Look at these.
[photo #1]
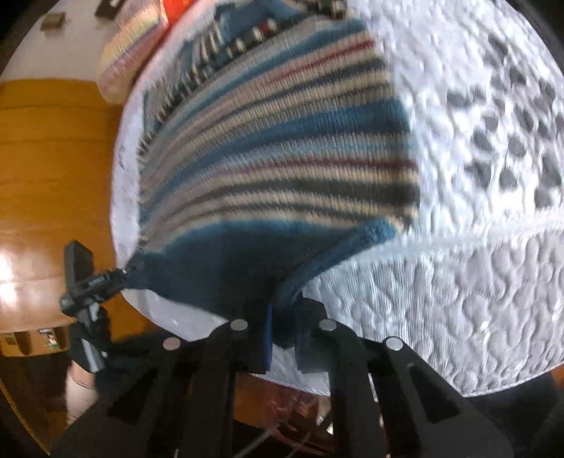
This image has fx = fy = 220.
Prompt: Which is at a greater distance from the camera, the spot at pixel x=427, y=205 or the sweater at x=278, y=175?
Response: The sweater at x=278, y=175, by depth.

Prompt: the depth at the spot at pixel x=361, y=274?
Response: It's roughly 7.4 inches from the lens.

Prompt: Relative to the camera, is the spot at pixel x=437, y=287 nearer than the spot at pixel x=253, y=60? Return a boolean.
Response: true

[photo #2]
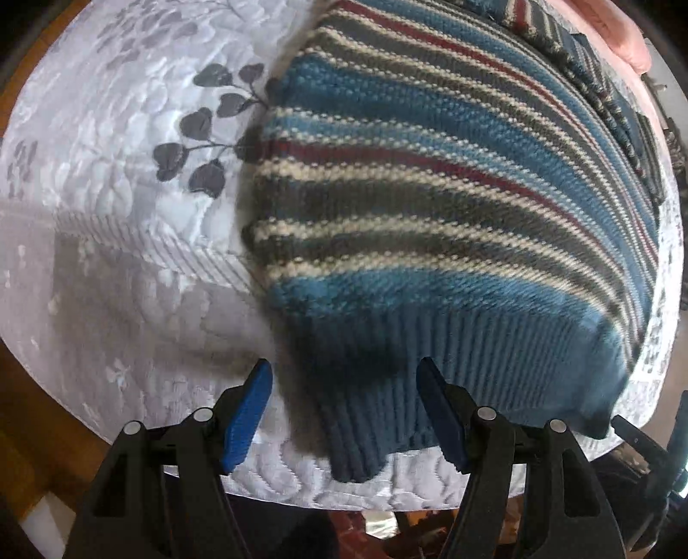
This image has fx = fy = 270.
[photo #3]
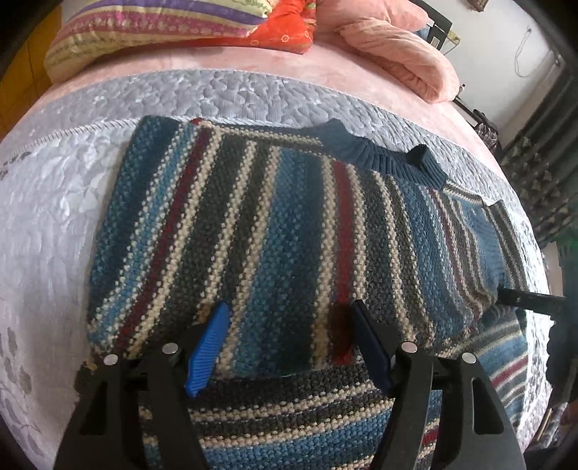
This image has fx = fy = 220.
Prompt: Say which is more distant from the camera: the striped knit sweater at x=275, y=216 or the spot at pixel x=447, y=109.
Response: The spot at pixel x=447, y=109 lies farther out.

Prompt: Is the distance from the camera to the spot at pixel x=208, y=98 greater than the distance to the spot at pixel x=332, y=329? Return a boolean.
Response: true

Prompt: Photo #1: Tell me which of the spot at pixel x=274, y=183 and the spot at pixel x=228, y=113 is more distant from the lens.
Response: The spot at pixel x=228, y=113 sits farther back.

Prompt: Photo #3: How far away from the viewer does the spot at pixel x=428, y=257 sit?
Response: Looks like 5.9 inches.

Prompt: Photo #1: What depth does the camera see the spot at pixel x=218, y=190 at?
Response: About 10.1 inches from the camera.

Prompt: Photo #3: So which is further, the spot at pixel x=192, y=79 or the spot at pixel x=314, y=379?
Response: The spot at pixel x=192, y=79, it's more distant.

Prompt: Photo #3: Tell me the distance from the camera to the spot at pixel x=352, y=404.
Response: About 4.0 inches.

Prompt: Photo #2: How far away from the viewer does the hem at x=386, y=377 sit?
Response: I'd estimate 5.1 inches.

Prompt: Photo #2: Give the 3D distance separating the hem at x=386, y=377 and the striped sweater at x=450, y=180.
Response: It comes to 4.5 inches.

